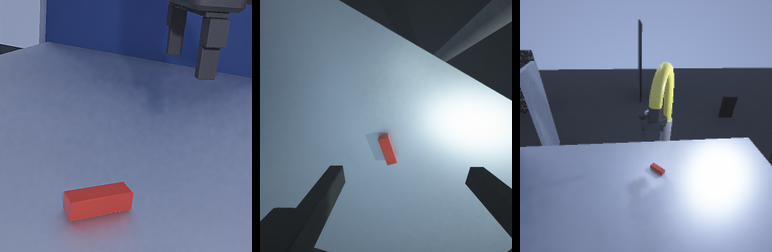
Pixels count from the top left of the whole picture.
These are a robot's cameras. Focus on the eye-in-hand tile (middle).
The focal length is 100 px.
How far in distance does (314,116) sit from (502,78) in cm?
173.4

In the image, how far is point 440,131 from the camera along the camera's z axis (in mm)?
297

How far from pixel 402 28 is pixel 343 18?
3.456ft

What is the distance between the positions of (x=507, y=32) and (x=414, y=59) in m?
1.512

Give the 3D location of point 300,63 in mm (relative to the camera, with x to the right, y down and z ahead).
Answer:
(-216, -157, 253)

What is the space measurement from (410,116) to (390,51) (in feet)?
0.554

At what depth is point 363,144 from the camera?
311mm

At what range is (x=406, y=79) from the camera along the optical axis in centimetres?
26.0

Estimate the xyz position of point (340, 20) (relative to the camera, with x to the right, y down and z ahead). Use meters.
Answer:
(-0.103, -0.239, 0.229)

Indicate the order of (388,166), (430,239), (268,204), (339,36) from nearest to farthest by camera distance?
(339,36), (388,166), (268,204), (430,239)

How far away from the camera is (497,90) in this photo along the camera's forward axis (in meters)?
1.112

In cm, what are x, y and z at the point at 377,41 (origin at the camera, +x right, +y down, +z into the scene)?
(-2.0, -20.0, 23.9)

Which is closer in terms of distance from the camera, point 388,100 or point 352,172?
point 388,100

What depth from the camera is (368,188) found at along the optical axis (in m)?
0.358

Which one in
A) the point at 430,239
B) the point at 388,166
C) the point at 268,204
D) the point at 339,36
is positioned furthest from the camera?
the point at 430,239

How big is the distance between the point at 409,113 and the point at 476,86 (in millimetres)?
187

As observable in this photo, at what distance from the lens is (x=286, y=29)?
0.235 metres

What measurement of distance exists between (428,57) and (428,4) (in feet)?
3.926

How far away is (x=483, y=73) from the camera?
1069mm

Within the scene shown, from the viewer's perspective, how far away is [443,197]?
1.196ft

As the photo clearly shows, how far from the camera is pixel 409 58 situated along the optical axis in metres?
0.248

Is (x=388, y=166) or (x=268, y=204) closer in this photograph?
(x=388, y=166)
